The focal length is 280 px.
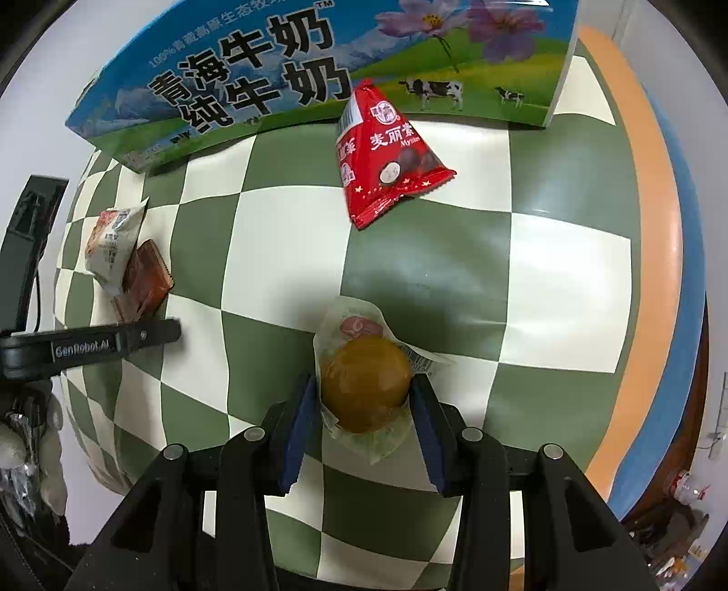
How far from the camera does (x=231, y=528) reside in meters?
0.041

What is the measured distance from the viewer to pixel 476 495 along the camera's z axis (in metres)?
0.051

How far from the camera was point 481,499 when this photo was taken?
49mm

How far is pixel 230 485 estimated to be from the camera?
0.174 feet

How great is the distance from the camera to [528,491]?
58 mm

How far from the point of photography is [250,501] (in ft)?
0.162

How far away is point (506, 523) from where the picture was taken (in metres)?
0.040

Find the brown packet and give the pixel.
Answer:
(146,277)

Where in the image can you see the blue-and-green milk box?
(319, 59)

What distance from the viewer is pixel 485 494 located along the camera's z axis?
50mm

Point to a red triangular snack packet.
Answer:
[387, 155]
